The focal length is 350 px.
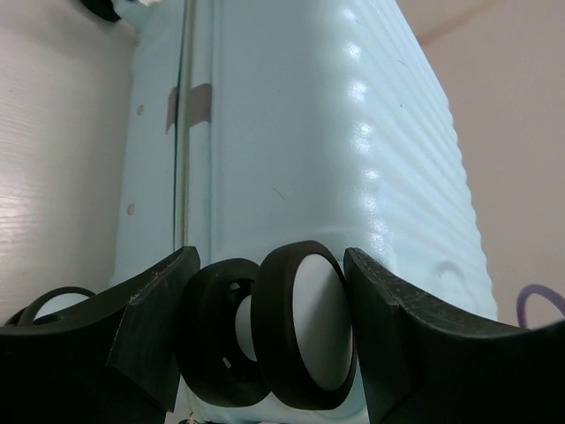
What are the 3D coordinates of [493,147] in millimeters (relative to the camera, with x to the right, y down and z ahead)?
(424, -142, 698)

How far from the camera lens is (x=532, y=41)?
67.2cm

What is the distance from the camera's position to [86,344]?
0.065 meters

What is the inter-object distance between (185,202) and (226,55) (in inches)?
3.92

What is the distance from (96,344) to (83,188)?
0.875 ft

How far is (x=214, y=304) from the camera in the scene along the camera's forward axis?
0.372 feet

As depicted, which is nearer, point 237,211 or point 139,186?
point 237,211

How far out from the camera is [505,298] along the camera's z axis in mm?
658

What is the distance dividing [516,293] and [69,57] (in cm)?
77.4

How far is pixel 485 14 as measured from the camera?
0.729 meters

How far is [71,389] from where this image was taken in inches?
2.46

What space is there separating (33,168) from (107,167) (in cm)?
6.0

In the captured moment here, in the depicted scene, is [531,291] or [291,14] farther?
[531,291]

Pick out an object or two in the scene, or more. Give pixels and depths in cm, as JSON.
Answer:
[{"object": "black-and-white wheel", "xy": [309, 327], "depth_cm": 10.5}]

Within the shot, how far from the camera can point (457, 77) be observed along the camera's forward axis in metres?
0.754

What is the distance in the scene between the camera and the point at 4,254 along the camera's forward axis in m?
0.238

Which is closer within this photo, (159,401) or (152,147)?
(159,401)

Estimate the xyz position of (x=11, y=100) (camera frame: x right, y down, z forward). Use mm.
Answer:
(-211, -90, 264)
